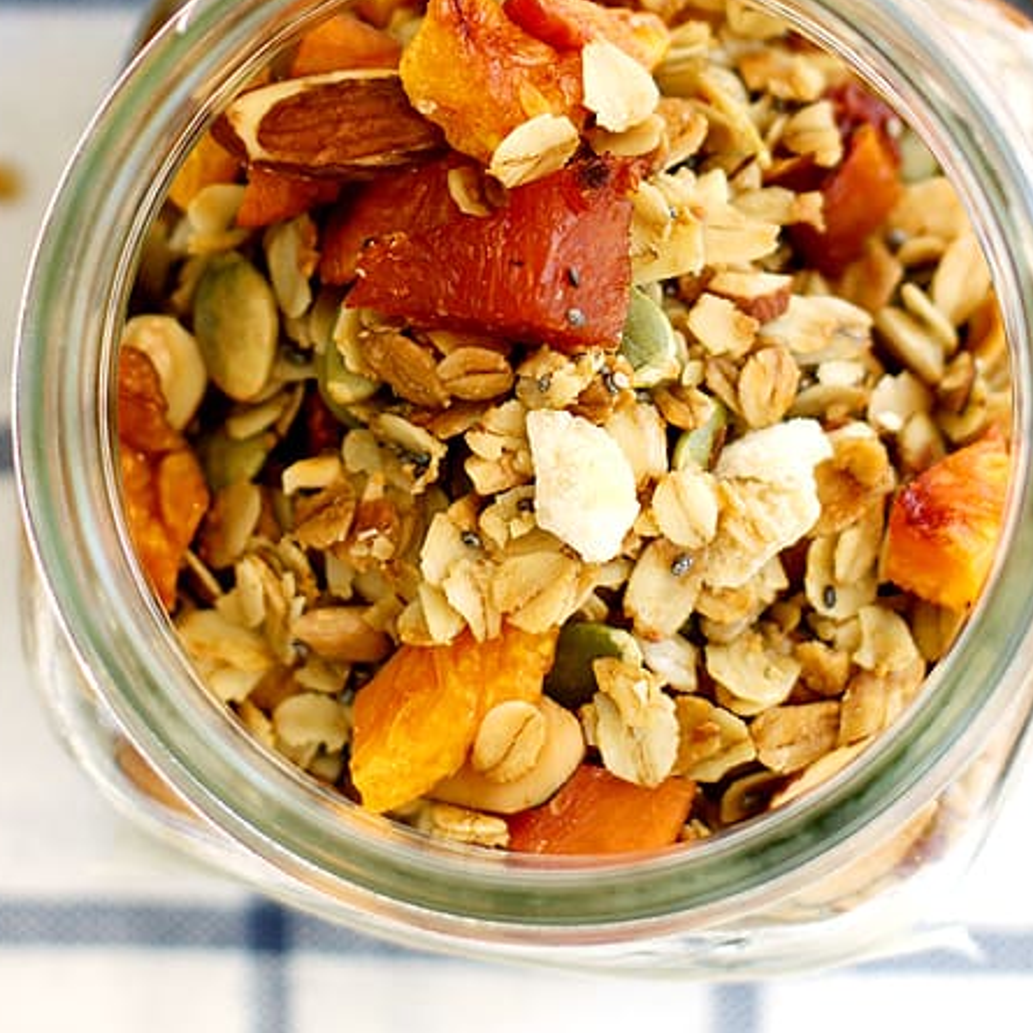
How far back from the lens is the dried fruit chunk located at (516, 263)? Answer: 31.5 cm
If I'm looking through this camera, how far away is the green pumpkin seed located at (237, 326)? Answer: 32.8 cm
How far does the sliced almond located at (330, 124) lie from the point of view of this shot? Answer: 32.3 cm
